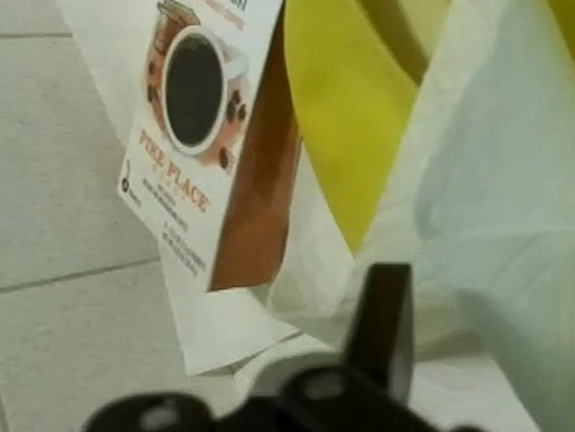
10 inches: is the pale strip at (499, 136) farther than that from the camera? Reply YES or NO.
NO
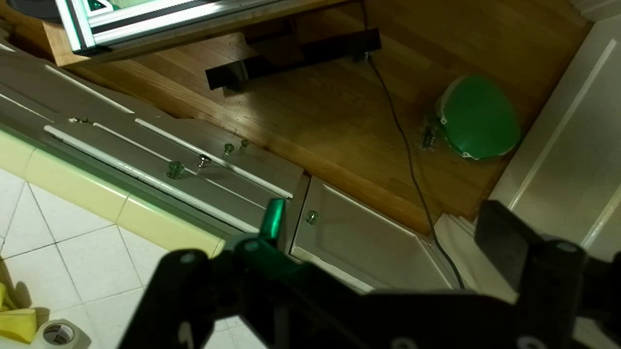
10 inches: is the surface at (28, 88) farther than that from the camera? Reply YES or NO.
YES
